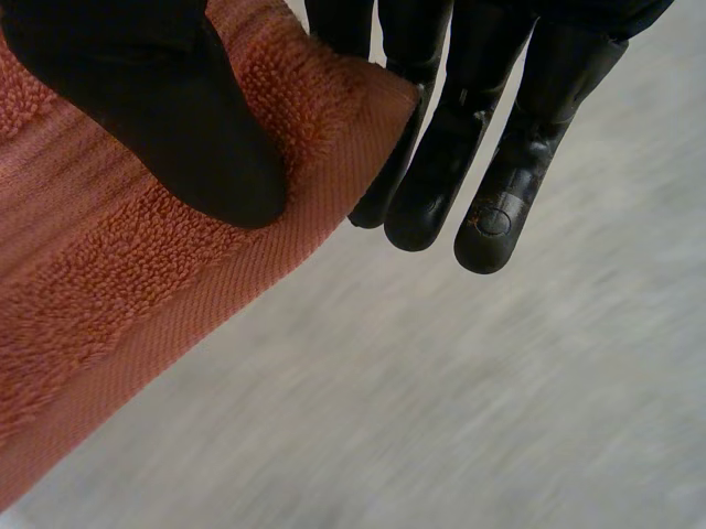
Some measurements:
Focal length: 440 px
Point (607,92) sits 0.620 metres from the camera.
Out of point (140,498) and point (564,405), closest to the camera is point (140,498).
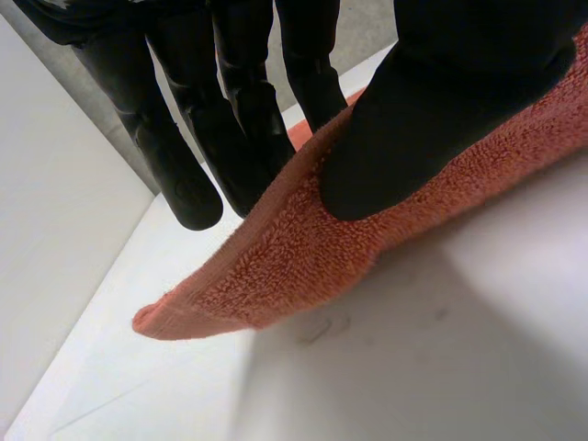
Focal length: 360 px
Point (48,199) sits 0.447 metres from the camera.
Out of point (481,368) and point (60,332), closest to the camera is point (481,368).
